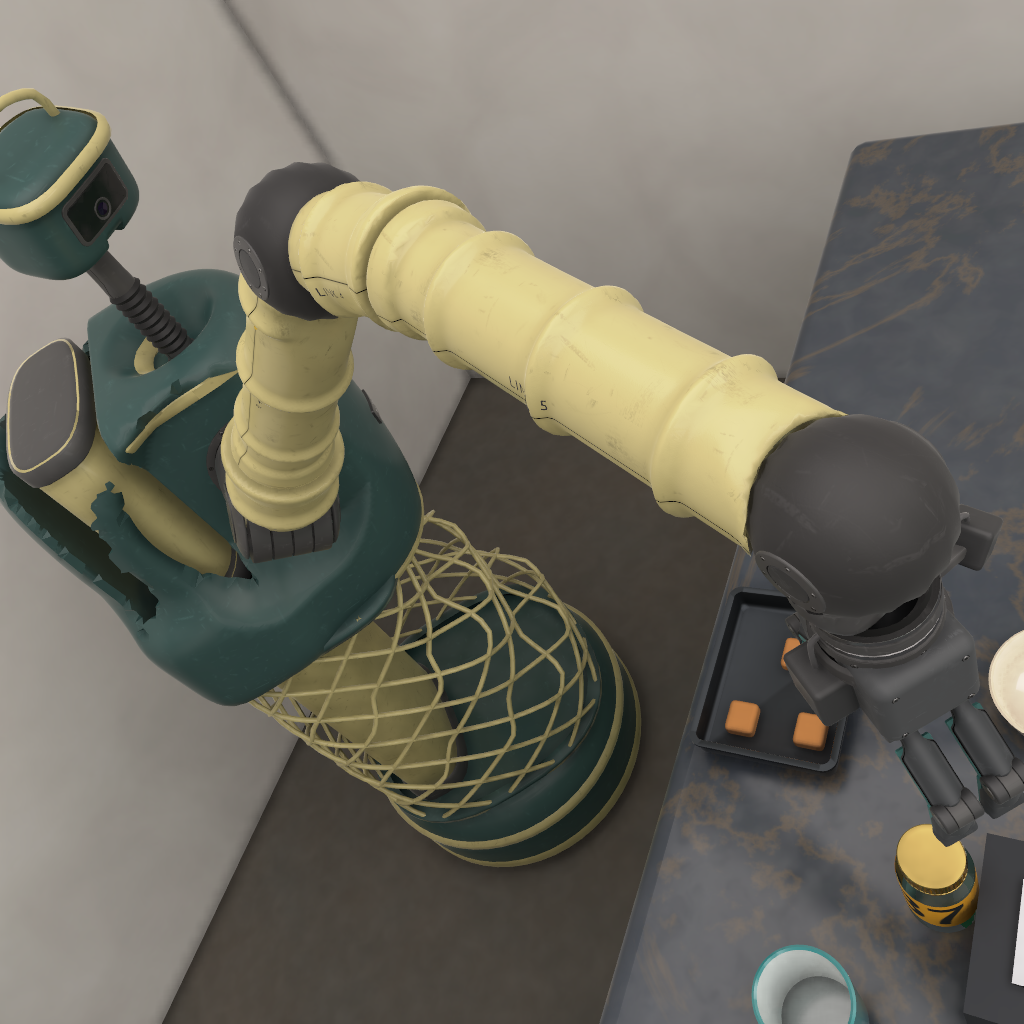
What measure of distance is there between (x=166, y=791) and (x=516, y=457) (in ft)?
3.98

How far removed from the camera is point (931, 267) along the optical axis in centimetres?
126.0

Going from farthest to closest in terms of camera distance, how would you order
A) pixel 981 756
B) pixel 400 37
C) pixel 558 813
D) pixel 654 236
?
pixel 654 236 → pixel 400 37 → pixel 558 813 → pixel 981 756

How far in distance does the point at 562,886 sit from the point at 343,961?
1.646 ft

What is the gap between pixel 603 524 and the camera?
2.41m

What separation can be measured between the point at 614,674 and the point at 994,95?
124.7 centimetres

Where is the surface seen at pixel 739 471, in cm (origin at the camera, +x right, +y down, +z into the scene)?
(9.8, -1.7, 41.8)

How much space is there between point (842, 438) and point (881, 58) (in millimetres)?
1559

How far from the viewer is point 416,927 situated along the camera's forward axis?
2.00 metres

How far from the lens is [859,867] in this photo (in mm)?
889

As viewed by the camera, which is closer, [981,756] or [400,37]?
[981,756]

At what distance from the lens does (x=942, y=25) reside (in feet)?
5.20

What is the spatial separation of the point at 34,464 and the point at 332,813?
1336 millimetres

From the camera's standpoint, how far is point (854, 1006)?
745mm

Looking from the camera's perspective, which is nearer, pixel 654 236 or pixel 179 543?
pixel 179 543

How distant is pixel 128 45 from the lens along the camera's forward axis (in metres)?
1.88

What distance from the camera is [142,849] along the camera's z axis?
2042mm

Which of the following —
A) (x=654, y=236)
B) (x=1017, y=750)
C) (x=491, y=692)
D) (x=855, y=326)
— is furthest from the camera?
(x=654, y=236)

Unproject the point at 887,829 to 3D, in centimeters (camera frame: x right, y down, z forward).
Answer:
(34.7, 29.3, 89.8)

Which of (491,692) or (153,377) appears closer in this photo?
(153,377)

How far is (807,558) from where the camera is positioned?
0.39 metres

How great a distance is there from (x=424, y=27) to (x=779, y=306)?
0.98 metres

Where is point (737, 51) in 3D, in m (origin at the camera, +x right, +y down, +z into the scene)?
(0.406, -0.828, 1.749)
